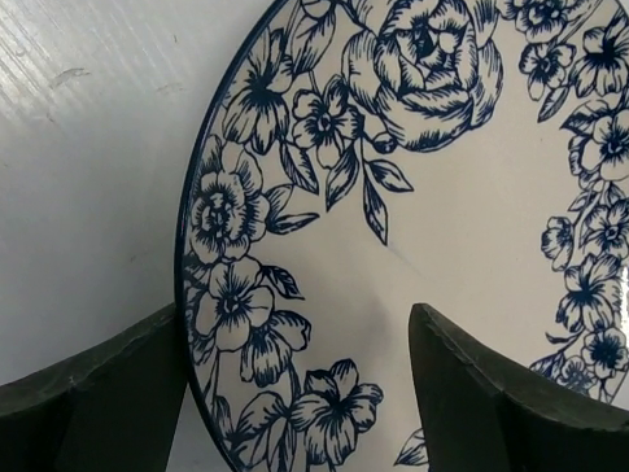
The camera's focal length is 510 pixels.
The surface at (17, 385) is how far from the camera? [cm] Roughly 8.6cm.
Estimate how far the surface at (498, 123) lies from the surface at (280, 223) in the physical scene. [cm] Somewhere around 9.3cm.
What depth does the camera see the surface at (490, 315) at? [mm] Around 204mm.
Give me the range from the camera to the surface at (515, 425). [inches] Maybe 2.7in.
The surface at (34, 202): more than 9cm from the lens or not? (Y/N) Y
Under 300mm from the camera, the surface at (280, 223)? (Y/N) Y
